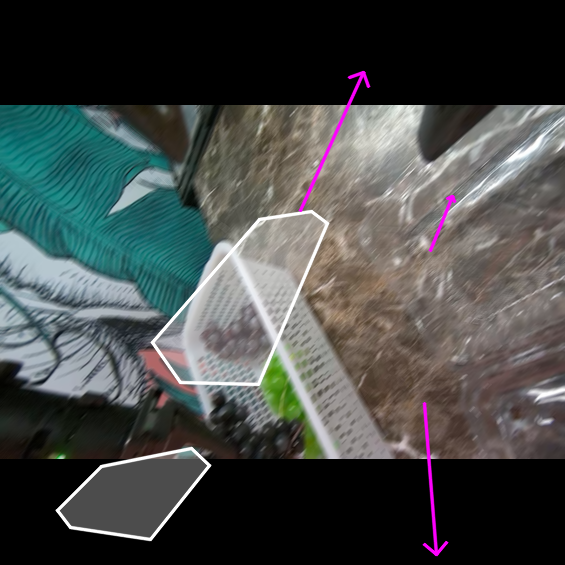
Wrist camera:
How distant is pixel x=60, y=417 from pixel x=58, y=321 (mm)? 311 millimeters.
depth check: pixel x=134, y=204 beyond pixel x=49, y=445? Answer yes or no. Yes.
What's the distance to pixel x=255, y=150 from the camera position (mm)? 388 millimeters.
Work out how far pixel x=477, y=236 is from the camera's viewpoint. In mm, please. 179 millimeters.
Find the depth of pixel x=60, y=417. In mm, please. 188 millimeters.
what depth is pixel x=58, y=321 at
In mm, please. 424 millimeters.
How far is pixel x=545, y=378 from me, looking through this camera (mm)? 156 millimeters.
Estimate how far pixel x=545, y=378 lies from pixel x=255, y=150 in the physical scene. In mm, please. 425 millimeters.
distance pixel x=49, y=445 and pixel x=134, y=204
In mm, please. 507 millimeters.
